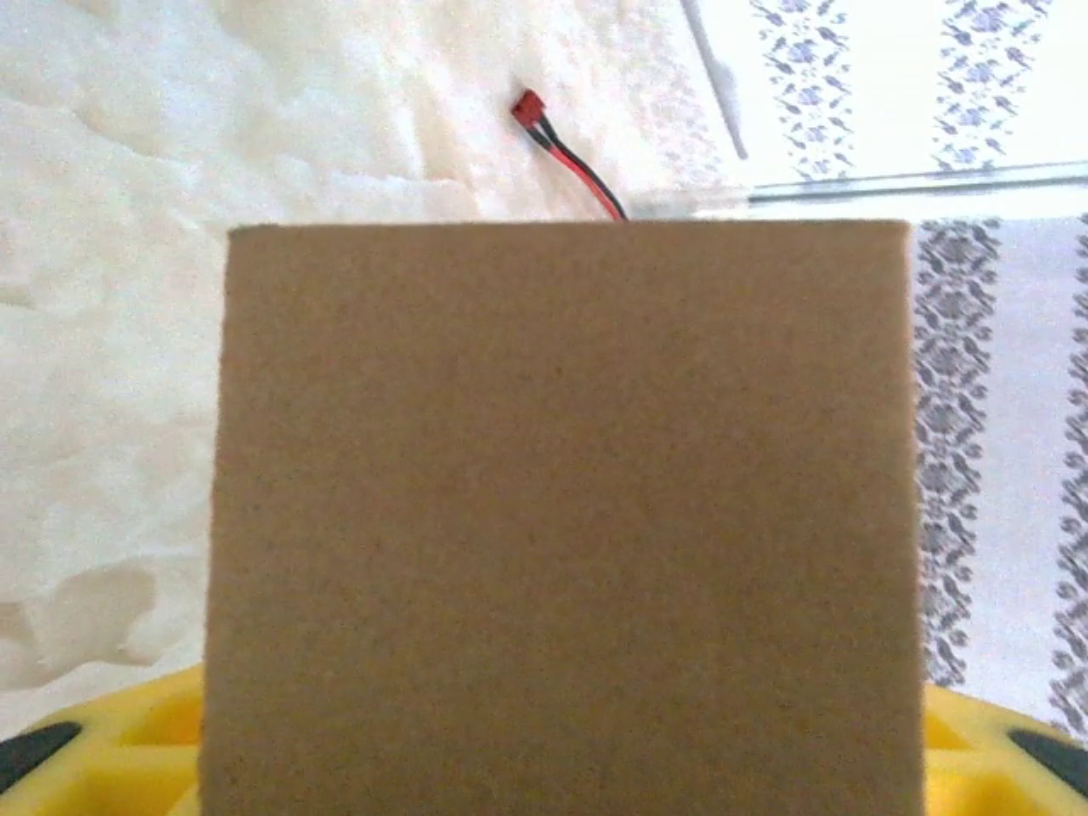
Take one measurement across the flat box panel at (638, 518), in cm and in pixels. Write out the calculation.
Physical size ≈ 5.2 cm
Endpoints: (215, 518), (915, 518)
Apparent size = 915 - 215 = 700 px
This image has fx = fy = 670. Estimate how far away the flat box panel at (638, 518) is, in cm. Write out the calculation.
Distance = focal length * physical size / apparent size = 670 * 5.2 / 700 = 5.0 cm
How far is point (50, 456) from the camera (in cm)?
14.9
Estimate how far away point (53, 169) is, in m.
0.145
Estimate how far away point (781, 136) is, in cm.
67.5
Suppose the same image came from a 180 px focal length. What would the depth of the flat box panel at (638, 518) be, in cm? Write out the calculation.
Distance = focal length * physical size / apparent size = 180 * 5.2 / 700 = 1.3 cm
